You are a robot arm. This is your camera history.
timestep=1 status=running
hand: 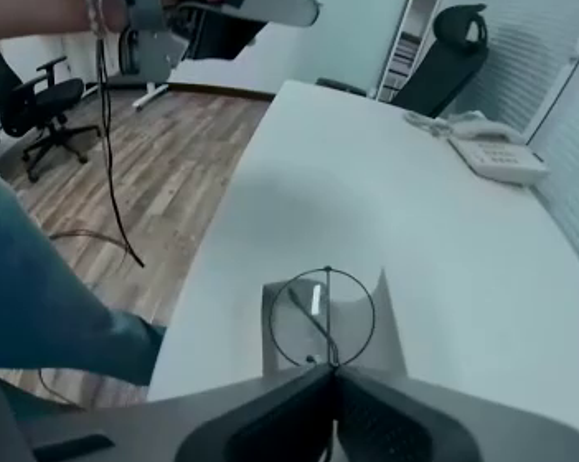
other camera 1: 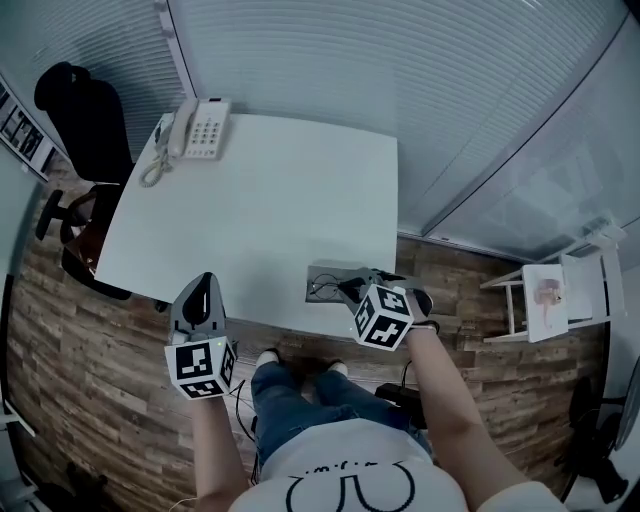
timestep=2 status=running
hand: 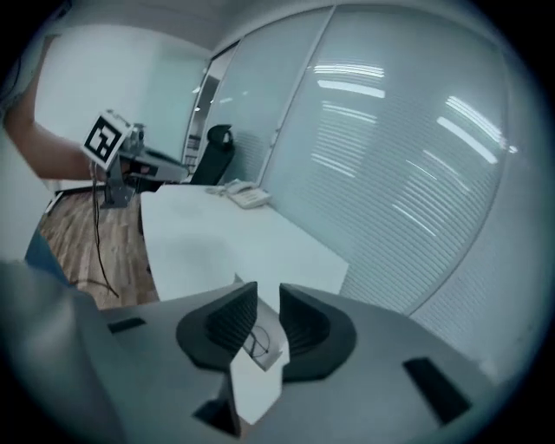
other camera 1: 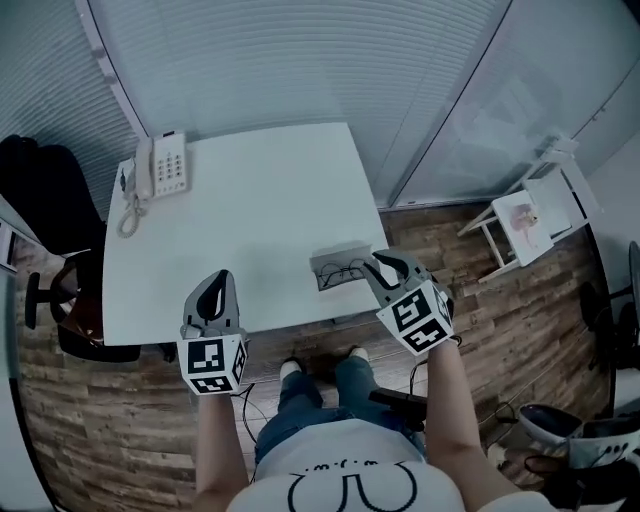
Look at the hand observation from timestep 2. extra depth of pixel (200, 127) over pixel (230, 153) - 1437 millimetres
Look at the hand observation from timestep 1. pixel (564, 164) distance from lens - 336 millimetres
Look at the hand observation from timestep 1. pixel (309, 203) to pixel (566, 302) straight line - 375 millimetres
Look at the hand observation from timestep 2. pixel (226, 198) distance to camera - 653 millimetres
